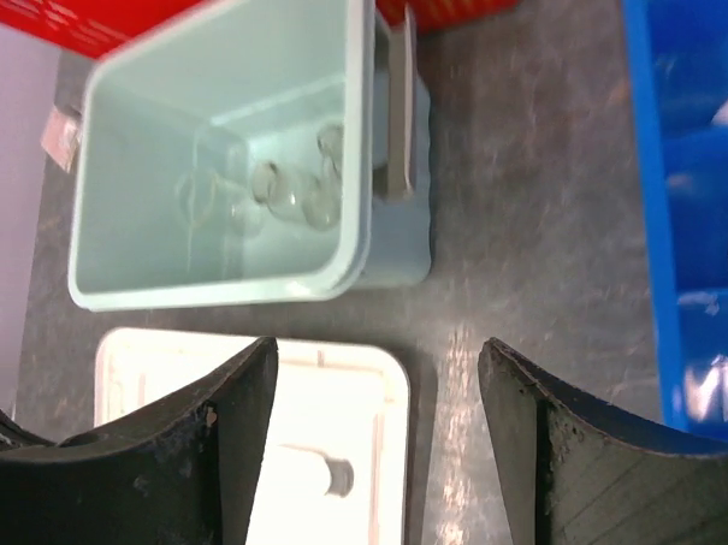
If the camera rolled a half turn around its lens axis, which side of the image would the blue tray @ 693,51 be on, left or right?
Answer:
Left.
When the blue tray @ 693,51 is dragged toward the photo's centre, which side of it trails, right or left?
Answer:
Right.
